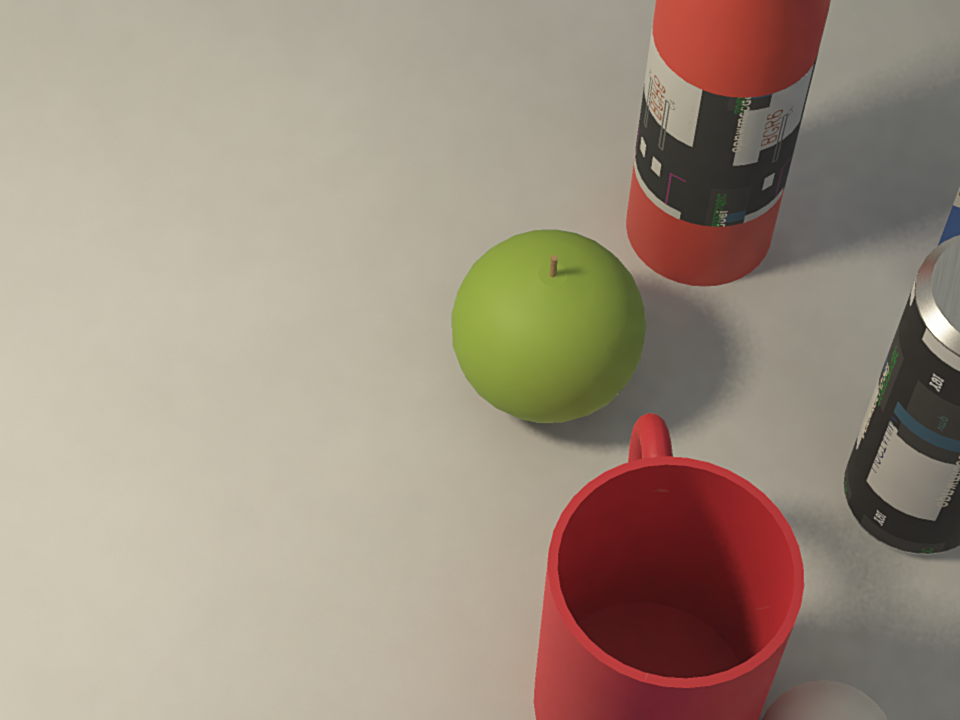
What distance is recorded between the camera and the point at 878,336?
0.736 m

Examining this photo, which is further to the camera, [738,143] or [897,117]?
[897,117]

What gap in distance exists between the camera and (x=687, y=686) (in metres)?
0.543

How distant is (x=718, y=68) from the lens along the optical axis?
0.641 metres

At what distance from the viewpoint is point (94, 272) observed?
29.39 inches

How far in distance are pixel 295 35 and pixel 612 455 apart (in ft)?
0.814

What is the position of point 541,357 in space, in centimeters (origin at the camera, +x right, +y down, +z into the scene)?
(2.2, -0.1, 66.2)

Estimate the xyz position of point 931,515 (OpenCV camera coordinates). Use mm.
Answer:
(159, 55, 655)

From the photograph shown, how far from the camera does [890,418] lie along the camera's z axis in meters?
0.630

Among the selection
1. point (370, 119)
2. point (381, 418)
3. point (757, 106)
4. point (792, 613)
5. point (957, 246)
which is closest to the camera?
point (792, 613)

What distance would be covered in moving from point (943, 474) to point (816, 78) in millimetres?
240

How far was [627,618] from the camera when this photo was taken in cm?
66.4

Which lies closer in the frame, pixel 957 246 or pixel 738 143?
pixel 957 246

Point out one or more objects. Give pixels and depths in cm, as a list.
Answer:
- mug (665, 592): 65.8 cm

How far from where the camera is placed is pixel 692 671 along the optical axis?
25.72 inches

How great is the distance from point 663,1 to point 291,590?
247mm

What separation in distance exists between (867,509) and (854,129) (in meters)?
0.194

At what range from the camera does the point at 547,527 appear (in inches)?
27.08
